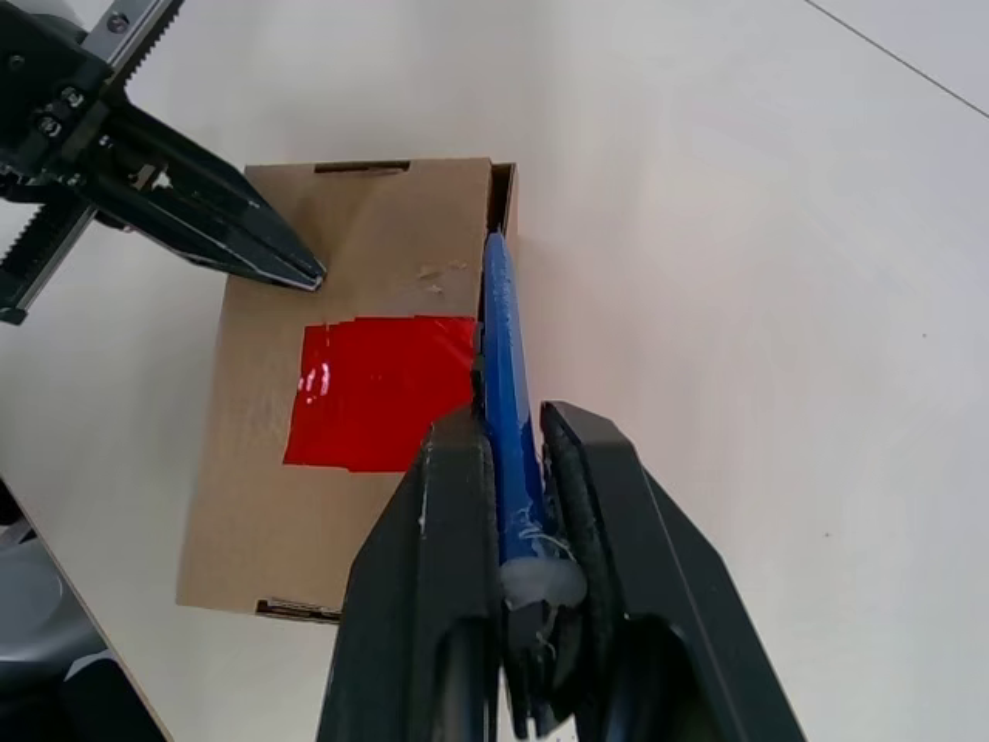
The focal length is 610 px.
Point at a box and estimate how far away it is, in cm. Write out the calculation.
Location: (396, 231)
Edge pixels: (313, 618), (386, 162)
Apparent span = √((386 − 313)² + (618 − 162)²) = 462 px
True span ≈ 12.5 cm
Distance = focal length × true span / apparent span = 610 × 12.5 / 462 = 16.5 cm
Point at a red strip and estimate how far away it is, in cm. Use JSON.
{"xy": [379, 377], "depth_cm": 16.1}
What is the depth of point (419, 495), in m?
0.07
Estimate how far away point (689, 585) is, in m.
0.06
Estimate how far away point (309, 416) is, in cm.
16.2
